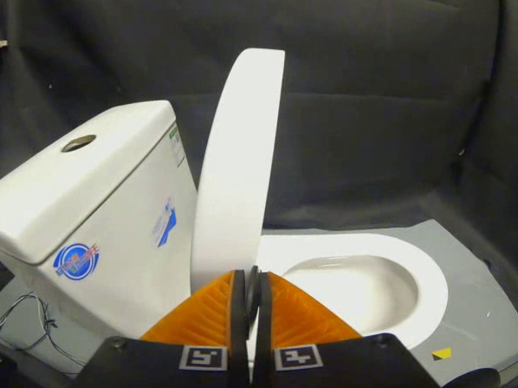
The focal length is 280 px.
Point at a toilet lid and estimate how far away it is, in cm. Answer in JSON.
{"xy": [238, 167], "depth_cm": 14.2}
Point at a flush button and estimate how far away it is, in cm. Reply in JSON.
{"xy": [78, 143], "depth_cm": 29.4}
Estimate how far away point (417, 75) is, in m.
0.743
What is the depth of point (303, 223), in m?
1.041
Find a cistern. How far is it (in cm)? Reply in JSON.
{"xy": [89, 210], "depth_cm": 21.5}
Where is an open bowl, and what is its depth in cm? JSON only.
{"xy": [362, 287], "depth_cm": 47.2}
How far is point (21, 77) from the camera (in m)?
0.719
